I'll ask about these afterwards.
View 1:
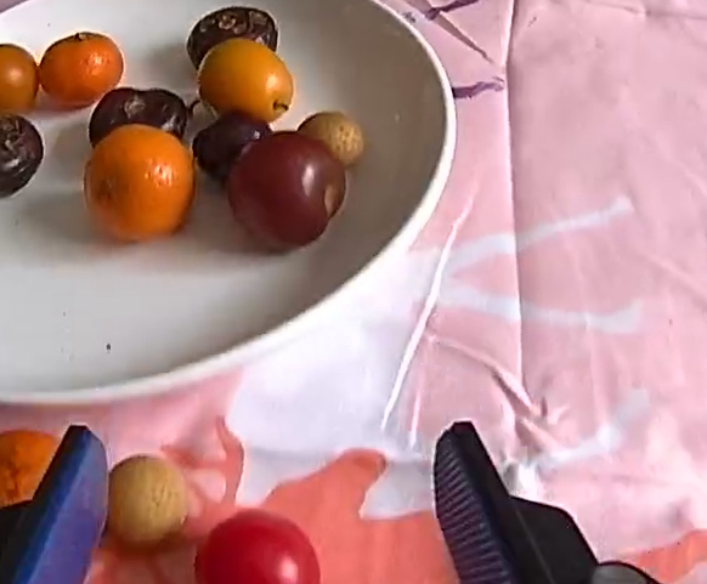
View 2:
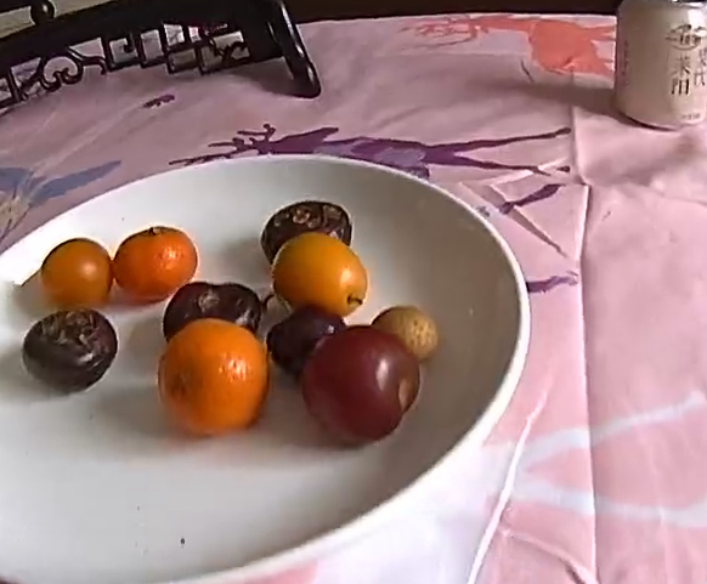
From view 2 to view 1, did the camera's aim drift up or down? down
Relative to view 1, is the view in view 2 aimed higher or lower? higher
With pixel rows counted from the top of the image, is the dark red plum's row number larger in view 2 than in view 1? yes
